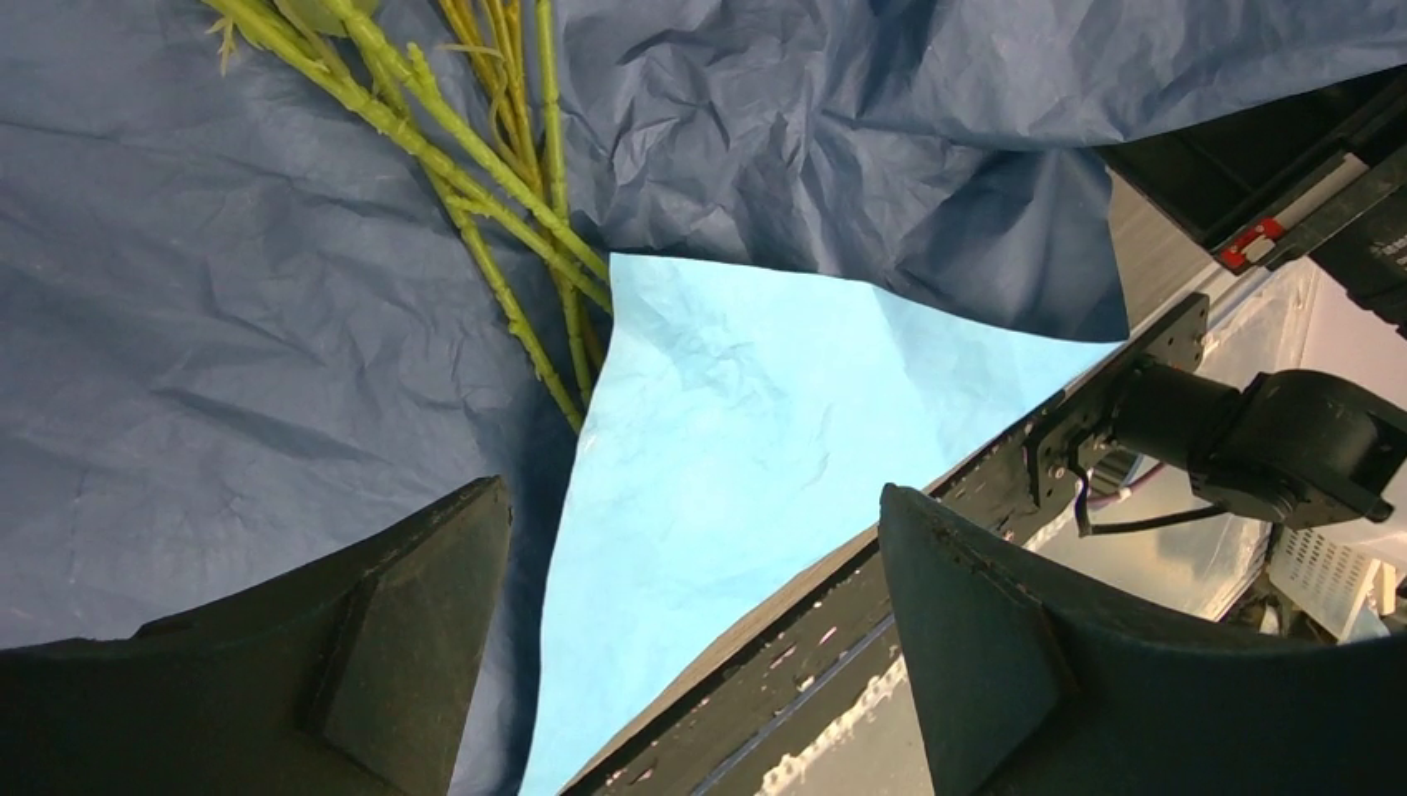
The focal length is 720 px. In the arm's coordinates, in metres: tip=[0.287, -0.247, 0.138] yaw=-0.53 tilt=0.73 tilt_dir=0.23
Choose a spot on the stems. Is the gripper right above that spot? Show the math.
Stems: pixel (498, 199)
Spot straight below the gripper: (502, 342)
Gap right in the picture ~ 0.002 m
Gap up in the picture ~ 0.048 m
Picture right, in the arm's axes = (cos(yaw), sin(yaw)) = (cos(-0.53), sin(-0.53)) = (0.863, -0.506)
Picture up, in the arm's axes = (-sin(yaw), cos(yaw)) = (0.506, 0.863)
Move = gap right * picture right + gap up * picture up = 0.002 * (0.863, -0.506) + 0.048 * (0.506, 0.863) = (0.026, 0.040) m
Goal = tip + move = (0.287, -0.247) + (0.026, 0.040) = (0.313, -0.207) m
Distance to move = sqrt(0.026**2 + 0.040**2) = 0.048 m
Lined up (within 0.02 m)? 0.048 >= 0.02, so no
